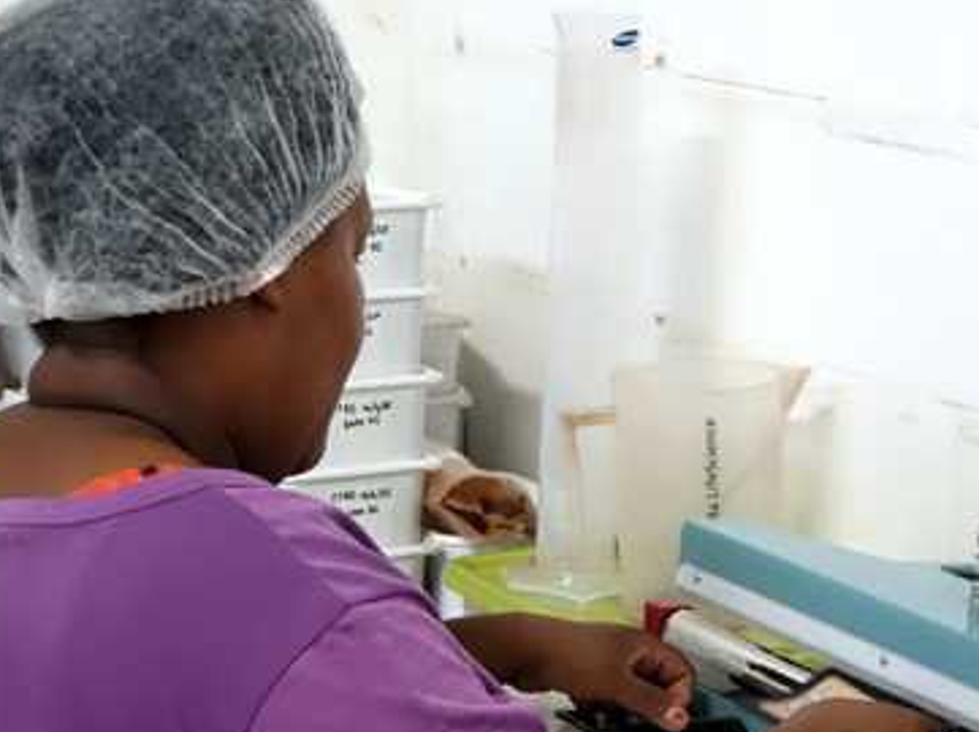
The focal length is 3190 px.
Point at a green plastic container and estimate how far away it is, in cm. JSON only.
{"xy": [500, 597], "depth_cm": 281.2}
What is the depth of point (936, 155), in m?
2.68
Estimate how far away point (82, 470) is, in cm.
199.4
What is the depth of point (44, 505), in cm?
196.5
